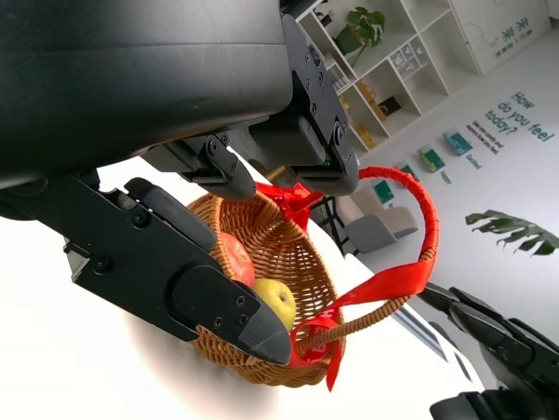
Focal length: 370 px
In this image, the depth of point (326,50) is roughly 12 ft.
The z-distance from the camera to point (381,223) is 9 ft.
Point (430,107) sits 12 ft from the camera.
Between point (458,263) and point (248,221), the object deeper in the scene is point (458,263).
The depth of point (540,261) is 8 ft.
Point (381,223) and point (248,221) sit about 9 ft from each other.
